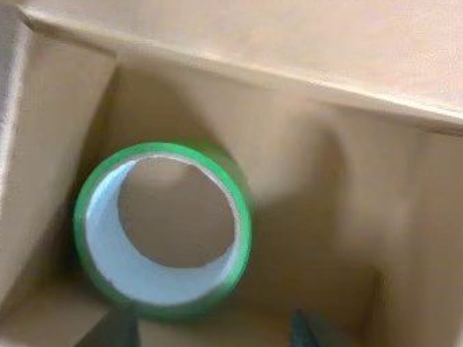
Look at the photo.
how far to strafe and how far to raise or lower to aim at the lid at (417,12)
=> Right: 6.8 centimeters, up: 5.5 centimeters.
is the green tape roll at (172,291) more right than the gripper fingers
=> Nope.
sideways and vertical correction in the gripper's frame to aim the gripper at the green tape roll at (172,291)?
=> Left: 2.4 centimeters, down: 9.5 centimeters.
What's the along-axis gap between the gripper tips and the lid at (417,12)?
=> Around 8.6 centimeters.
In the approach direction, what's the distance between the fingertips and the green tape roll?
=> Around 11.8 centimeters.
